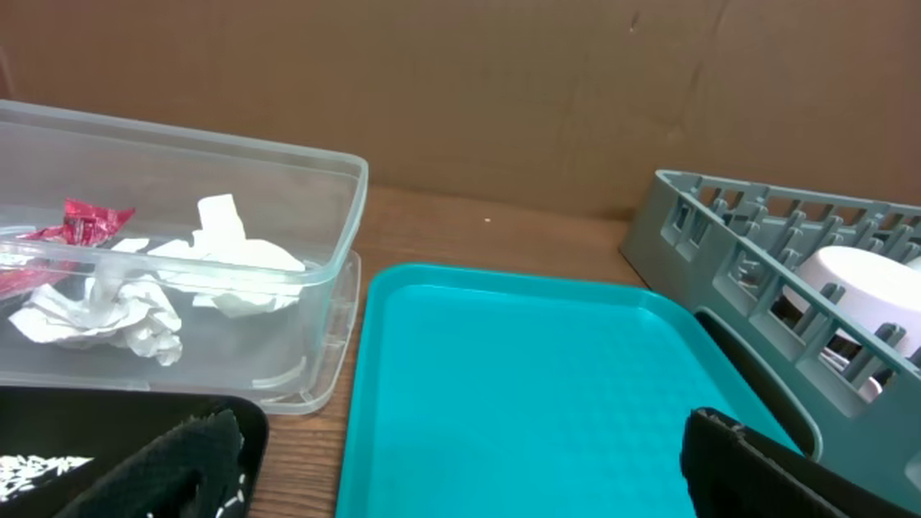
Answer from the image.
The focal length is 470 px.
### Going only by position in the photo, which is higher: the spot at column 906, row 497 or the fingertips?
In the photo, the fingertips appear higher than the spot at column 906, row 497.

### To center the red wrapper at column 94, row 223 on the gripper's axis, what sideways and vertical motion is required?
Go 27.9 centimetres left and 5.7 centimetres down.

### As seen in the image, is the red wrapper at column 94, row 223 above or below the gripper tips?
In the image, the red wrapper at column 94, row 223 is above the gripper tips.

